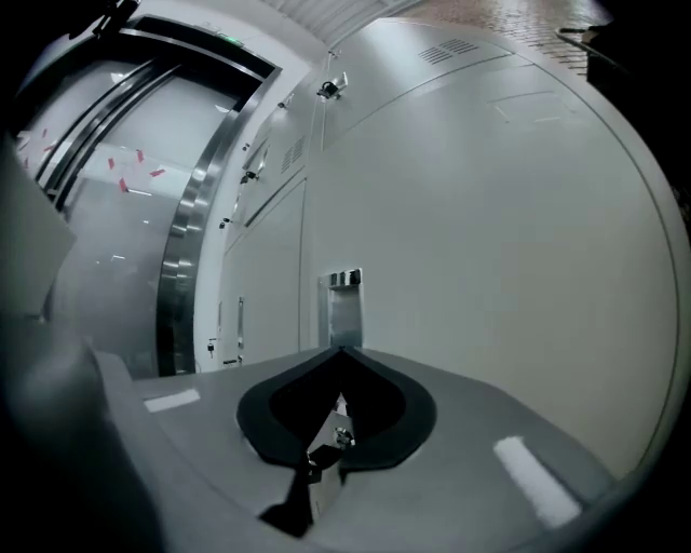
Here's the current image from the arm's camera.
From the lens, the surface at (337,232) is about 15.6 cm away.
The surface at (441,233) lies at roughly 9.5 cm from the camera.
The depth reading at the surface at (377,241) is 12.8 cm.
